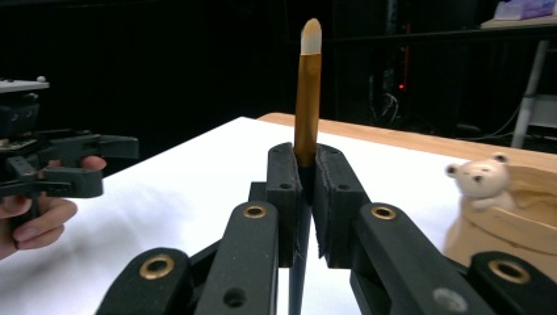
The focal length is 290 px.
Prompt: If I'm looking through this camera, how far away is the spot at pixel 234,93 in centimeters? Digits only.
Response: 148.6

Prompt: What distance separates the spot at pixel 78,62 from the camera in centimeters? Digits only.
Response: 94.8

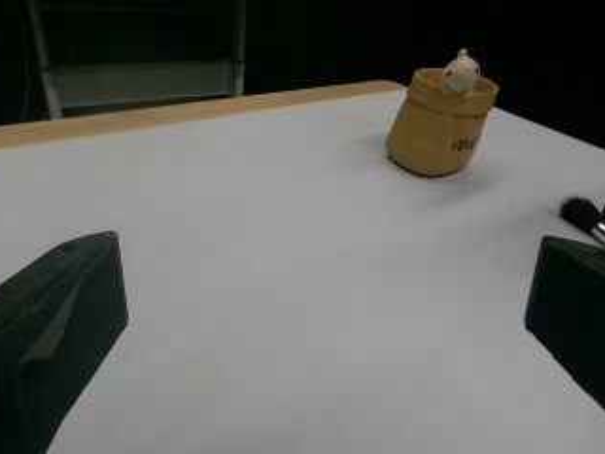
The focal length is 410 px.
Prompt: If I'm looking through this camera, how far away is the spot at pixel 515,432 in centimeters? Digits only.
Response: 18.5

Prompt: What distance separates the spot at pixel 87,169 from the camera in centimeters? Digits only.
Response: 31.4

